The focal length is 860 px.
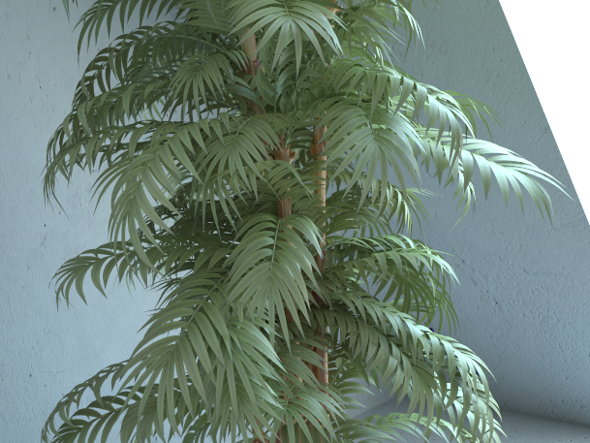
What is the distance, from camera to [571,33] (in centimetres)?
243

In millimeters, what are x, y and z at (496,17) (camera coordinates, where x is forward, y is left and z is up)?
(2183, -498, 506)

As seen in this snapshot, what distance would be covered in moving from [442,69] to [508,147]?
303 millimetres

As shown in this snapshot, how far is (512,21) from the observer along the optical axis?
86.2 inches

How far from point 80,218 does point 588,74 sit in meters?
1.54

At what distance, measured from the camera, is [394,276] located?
5.89 feet

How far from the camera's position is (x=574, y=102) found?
2.46m

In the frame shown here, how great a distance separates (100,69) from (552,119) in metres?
1.29

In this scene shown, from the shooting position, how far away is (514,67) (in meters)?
2.27

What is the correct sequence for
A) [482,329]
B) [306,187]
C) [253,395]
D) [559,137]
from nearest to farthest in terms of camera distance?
[253,395]
[306,187]
[559,137]
[482,329]

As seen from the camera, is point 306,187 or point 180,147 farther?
point 306,187

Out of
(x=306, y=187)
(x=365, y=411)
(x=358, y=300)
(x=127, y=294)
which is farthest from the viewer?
(x=365, y=411)

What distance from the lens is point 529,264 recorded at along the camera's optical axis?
2818mm

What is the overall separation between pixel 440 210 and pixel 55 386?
134cm

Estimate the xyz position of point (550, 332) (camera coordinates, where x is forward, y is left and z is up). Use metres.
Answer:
(3.03, -0.87, -0.38)

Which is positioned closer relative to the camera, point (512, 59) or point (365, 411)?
point (512, 59)

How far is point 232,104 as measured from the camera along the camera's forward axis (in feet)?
5.11

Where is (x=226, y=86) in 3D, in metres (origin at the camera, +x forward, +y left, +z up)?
(1.57, 0.13, 0.25)

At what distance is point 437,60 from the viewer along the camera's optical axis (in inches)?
93.7

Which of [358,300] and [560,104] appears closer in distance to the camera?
[358,300]

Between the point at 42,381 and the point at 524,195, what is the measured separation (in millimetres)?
1523

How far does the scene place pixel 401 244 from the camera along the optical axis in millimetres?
1679

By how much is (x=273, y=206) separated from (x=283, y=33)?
0.48 m
